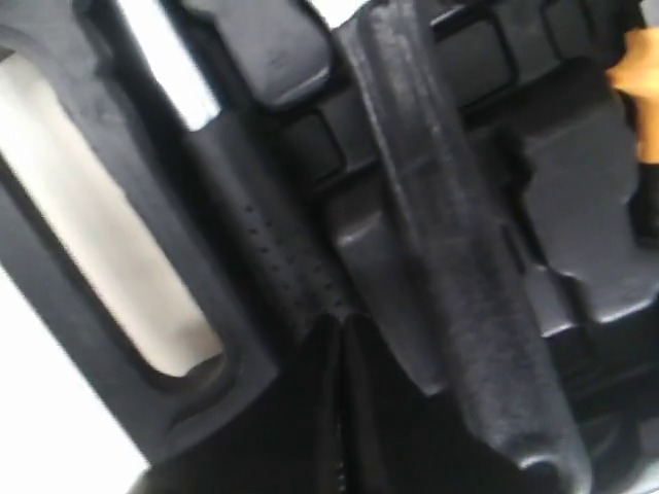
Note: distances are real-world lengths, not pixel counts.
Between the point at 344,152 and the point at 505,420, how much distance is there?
0.255ft

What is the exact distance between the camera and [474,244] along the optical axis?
4.65 inches

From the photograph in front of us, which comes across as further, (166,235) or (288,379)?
(166,235)

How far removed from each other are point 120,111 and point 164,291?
6.1cm

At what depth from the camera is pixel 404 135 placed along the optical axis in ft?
0.376

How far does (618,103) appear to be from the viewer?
0.114 m

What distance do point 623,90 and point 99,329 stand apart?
0.462ft

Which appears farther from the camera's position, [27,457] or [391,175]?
[27,457]

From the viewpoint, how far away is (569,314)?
135mm

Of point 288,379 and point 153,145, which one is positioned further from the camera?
point 153,145

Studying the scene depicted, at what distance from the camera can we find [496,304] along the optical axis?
12.0cm

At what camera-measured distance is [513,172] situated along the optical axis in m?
0.121

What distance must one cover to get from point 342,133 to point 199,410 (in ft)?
0.273

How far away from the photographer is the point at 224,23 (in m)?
0.112

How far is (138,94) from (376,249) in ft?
0.217

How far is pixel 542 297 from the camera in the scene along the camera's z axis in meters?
0.134

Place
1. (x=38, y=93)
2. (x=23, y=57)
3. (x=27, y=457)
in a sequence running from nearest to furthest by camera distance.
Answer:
(x=23, y=57) < (x=38, y=93) < (x=27, y=457)

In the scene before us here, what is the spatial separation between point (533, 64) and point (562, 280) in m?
0.055

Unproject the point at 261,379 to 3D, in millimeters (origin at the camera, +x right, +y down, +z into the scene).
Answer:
(-18, 40, 132)

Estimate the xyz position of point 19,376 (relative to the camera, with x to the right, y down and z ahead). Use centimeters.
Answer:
(-10.1, 4.9, 16.8)

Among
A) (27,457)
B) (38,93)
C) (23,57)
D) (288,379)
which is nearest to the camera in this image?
(288,379)

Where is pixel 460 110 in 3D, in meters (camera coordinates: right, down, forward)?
(0.034, -0.030, 0.133)

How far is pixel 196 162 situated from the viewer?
0.122 meters
